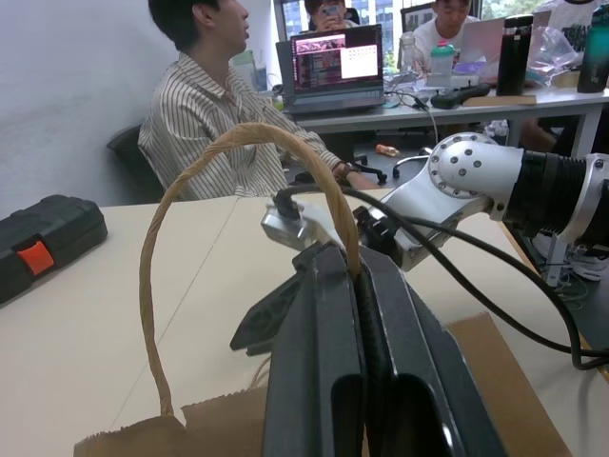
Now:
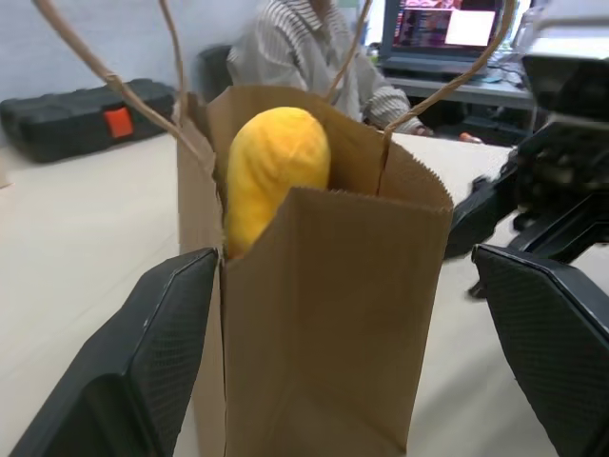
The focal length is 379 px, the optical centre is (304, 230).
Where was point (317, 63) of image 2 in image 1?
[228, 127]
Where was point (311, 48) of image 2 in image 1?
[220, 116]
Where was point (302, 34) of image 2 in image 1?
[207, 106]
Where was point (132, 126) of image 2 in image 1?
[52, 256]
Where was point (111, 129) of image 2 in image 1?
[30, 268]
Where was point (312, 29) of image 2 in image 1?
[217, 97]
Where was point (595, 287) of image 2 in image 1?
on the gripper
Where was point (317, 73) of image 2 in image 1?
hidden
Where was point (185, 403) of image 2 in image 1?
on the gripper
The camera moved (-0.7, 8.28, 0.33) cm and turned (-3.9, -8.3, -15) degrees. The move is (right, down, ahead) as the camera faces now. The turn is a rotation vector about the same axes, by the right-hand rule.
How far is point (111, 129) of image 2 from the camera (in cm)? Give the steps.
Match in image 1: (30, 268)
Lens distortion: small
Corrected for the turn = (30, 268) rotated by (3.9, 8.3, 15) degrees = (108, 181)
Parallax in y = 181 − 129 = 52 px
Pixels from centre = 181 − 230 = -49 px
Depth = (focal length × move down − pixels from centre × move ahead) ÷ parallax = (379 × 8.28 − (-49) × 0.33) ÷ 52 = (3138.12 − (-16.17)) ÷ 52 = 3154.29 ÷ 52 = 60.7 cm
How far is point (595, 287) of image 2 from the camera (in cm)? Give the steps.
Match in image 1: it moves with the camera, so can't triangulate
Estimated depth ≈ 7.0 cm
